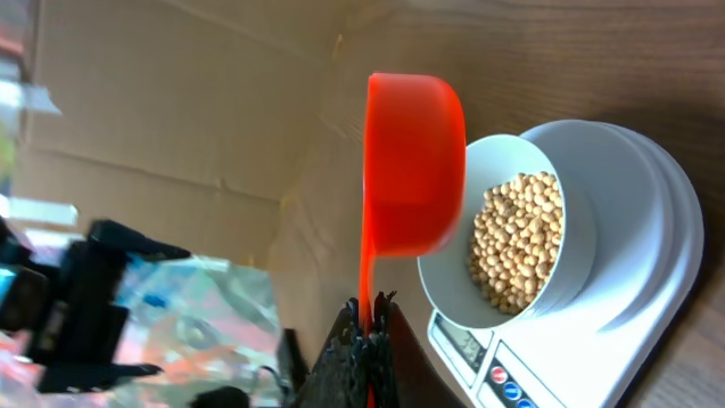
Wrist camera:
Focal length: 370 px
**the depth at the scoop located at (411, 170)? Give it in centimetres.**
The scoop located at (411, 170) lies at roughly 9.7 centimetres from the camera.

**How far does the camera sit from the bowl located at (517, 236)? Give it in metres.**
The distance from the camera to the bowl located at (517, 236) is 0.241 metres.

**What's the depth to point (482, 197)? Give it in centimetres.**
Point (482, 197) sits 27.8 centimetres from the camera.

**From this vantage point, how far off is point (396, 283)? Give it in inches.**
The camera is separated from point (396, 283) by 17.6 inches.

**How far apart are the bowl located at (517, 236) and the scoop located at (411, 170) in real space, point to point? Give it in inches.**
A string stretched from the bowl located at (517, 236) to the scoop located at (411, 170) would measure 6.7 inches.

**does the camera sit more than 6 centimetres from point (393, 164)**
Yes.

